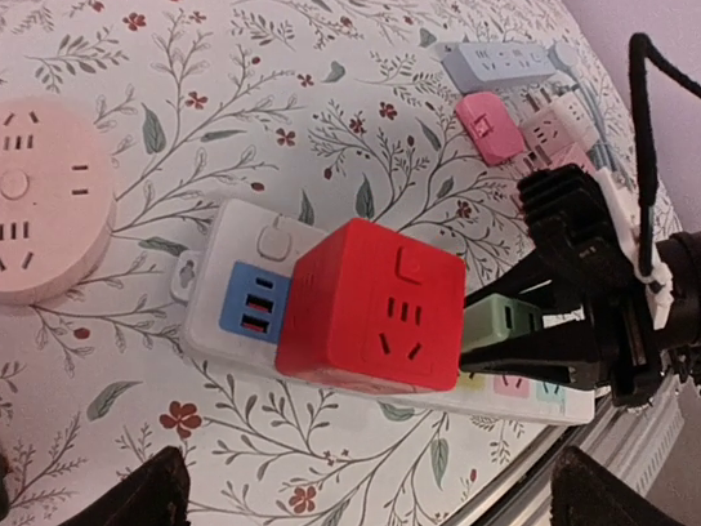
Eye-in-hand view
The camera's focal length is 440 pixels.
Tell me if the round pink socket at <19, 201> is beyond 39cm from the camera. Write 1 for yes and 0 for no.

0

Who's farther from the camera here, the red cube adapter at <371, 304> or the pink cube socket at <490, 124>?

The pink cube socket.

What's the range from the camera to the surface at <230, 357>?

~19.1cm.

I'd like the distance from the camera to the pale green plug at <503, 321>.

~21.1cm.

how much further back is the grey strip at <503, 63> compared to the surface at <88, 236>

~20.7cm.

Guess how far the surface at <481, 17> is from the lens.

~44.8cm.

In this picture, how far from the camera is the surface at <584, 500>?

~7.7cm.

